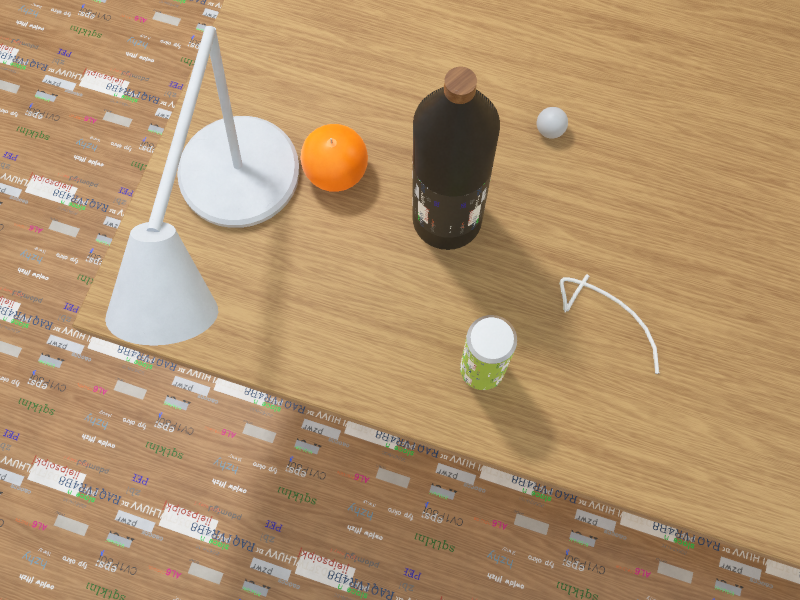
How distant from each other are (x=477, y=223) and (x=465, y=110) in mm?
241

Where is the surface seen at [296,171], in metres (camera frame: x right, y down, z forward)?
(-0.131, -0.163, 1.111)

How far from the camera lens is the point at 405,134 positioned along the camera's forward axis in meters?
1.143

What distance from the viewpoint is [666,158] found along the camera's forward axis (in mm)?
1128

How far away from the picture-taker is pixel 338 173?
1.058 m

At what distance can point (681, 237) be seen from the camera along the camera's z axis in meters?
1.093

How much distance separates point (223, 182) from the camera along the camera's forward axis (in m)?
1.104

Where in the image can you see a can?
(487, 352)

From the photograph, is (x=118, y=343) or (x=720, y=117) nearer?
(x=118, y=343)

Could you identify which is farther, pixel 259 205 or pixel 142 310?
pixel 259 205

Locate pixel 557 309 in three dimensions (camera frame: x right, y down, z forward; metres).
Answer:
(0.191, 0.012, 1.065)

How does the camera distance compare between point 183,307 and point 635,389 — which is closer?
point 183,307

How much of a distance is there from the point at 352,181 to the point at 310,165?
55mm

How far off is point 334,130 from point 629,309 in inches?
16.42

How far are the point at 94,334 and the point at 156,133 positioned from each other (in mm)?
927

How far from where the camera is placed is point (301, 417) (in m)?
1.692

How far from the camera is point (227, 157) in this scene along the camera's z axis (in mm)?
1115

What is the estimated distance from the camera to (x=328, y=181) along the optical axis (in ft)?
3.496
